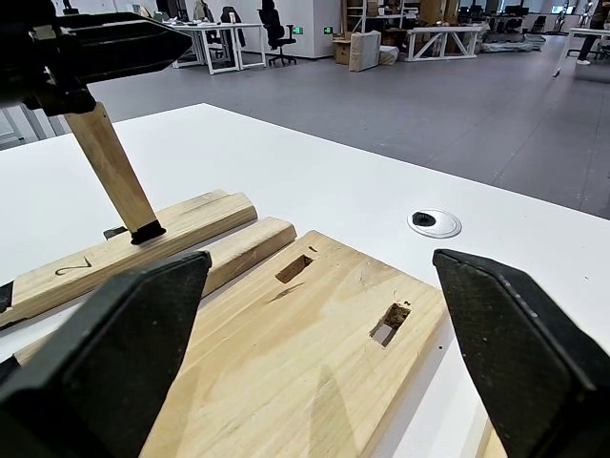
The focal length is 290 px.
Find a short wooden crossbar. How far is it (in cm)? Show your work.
Location: (115, 172)
Edges: (84, 113), (147, 238)
Size in the image = √((147 - 84)² + (238 - 113)²) = 140 px
Actual size ≈ 11.3 cm
Distance = focal length · actual size / size in the image = 290 · 11.3 / 140 = 23.4 cm
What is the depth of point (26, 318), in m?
0.23
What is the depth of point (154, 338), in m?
0.07
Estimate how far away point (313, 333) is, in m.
0.19
